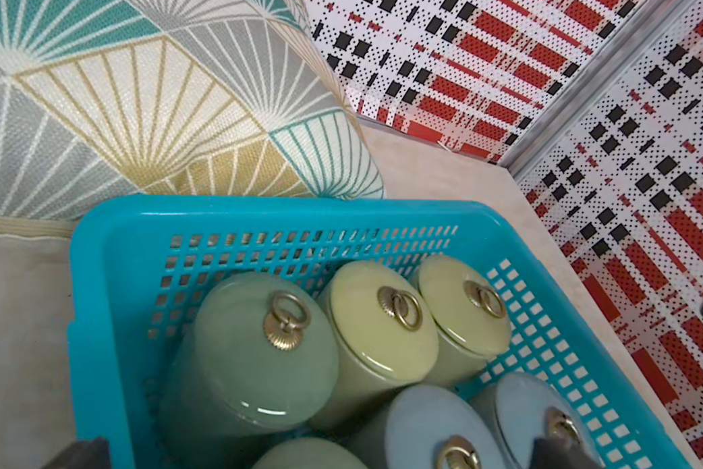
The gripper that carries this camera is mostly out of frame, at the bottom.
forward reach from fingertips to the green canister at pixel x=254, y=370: 9 cm.
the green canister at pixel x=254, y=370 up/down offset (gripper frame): Down: 7 cm.
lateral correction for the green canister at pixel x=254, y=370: Left: 3 cm.
